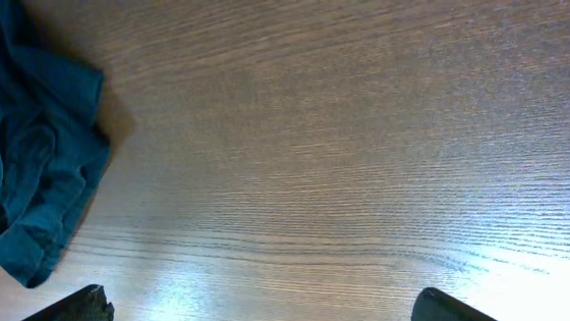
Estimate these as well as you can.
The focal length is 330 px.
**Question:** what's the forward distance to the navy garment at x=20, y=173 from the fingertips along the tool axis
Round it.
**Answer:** approx. 9 inches

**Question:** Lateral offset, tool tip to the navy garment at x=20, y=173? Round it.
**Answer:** 10 inches left

